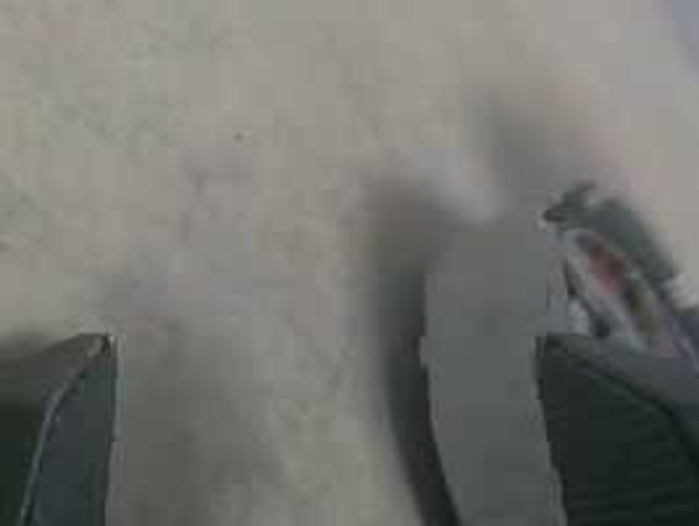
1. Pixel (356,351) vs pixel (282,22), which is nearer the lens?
Pixel (356,351).
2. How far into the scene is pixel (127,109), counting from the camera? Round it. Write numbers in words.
Twelve centimetres.
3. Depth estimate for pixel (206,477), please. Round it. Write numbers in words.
Eleven centimetres.
